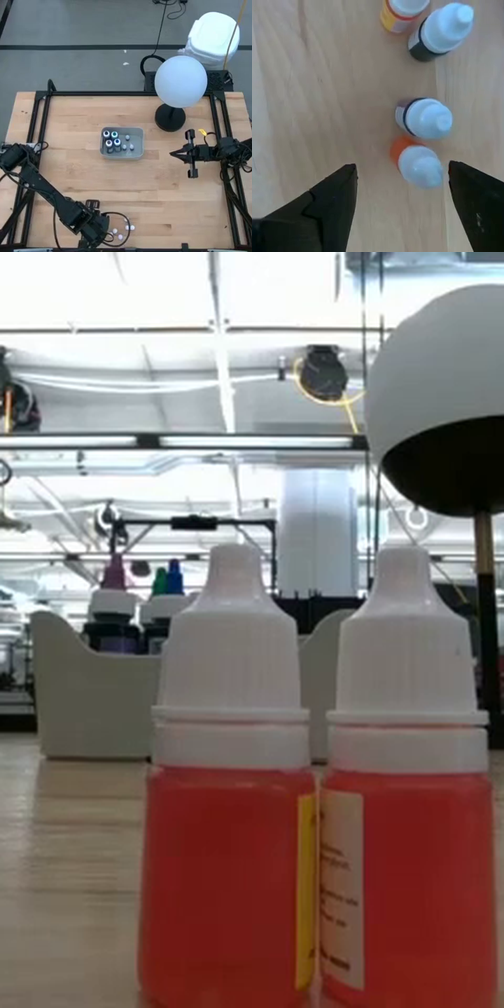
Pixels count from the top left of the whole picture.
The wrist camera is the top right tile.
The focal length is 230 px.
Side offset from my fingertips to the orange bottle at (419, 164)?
right 0.5 cm

